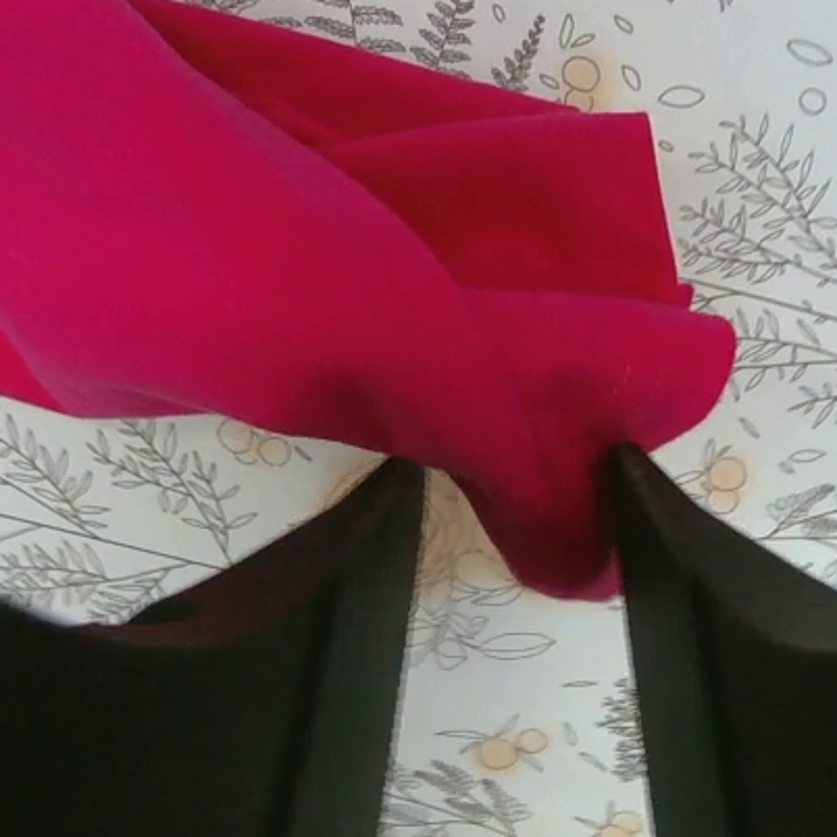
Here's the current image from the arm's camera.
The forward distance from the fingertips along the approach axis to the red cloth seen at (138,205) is 1.7 cm.
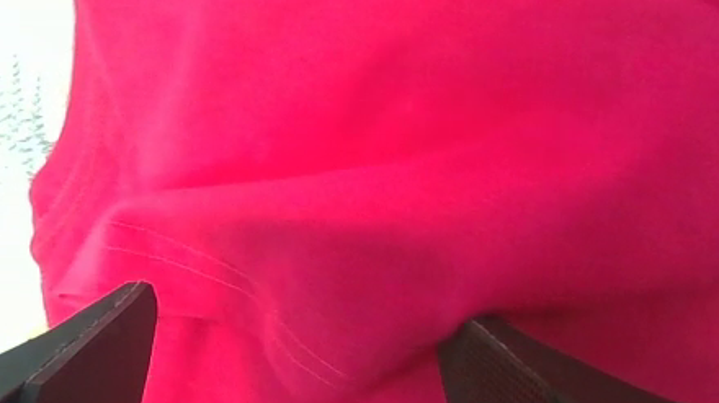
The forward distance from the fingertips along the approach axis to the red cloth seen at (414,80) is 3.6 cm.
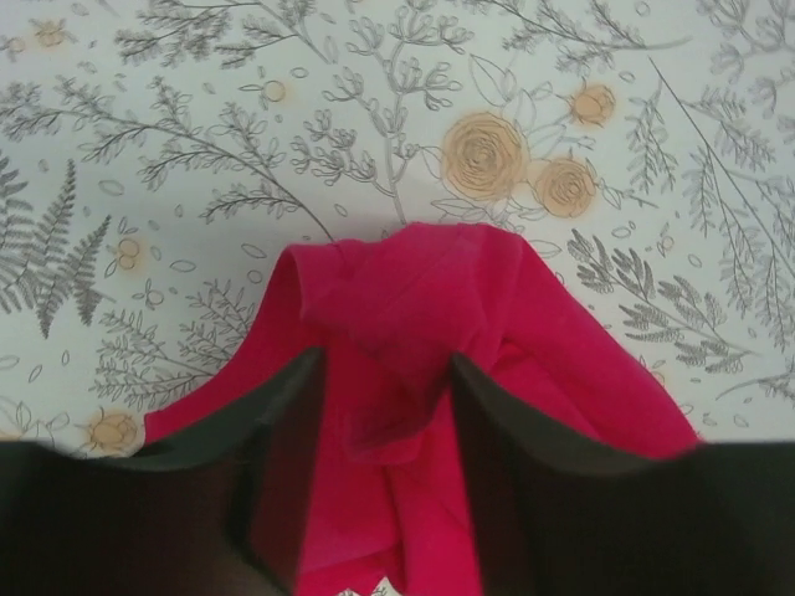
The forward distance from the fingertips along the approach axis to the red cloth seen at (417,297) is 2.0 cm.
